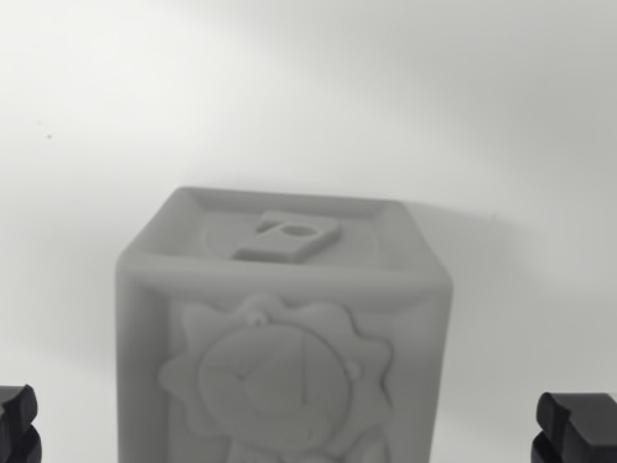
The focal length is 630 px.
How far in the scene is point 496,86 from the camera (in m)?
0.143

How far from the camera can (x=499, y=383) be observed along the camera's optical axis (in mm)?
163

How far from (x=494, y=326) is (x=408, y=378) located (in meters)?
0.059

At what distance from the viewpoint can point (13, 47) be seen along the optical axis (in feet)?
0.459

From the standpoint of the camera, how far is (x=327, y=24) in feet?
0.457

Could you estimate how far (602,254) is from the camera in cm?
15.4

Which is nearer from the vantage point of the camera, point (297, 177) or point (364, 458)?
point (364, 458)

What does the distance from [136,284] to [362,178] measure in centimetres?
6.7

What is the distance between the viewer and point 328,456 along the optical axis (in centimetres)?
11.1

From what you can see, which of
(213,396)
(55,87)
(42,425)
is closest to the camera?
(213,396)

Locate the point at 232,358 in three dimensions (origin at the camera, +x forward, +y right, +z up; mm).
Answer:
(105, -13, -21)

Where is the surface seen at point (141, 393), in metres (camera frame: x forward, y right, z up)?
(0.106, -0.028, -0.027)

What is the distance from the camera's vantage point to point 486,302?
157 millimetres

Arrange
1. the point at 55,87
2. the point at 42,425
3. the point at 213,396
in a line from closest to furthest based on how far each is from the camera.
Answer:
the point at 213,396 → the point at 55,87 → the point at 42,425

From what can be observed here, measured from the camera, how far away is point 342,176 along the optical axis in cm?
14.8

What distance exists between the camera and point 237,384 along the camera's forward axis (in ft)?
0.349

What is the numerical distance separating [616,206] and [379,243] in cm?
6.4

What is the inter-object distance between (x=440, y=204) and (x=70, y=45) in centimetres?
9.2

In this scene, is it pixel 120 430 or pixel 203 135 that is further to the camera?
pixel 203 135

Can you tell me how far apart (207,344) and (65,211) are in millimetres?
66

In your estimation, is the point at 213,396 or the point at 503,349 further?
the point at 503,349

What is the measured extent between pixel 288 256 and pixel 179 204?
0.123ft

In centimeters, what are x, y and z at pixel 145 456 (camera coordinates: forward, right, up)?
(10.9, -2.8, -3.9)
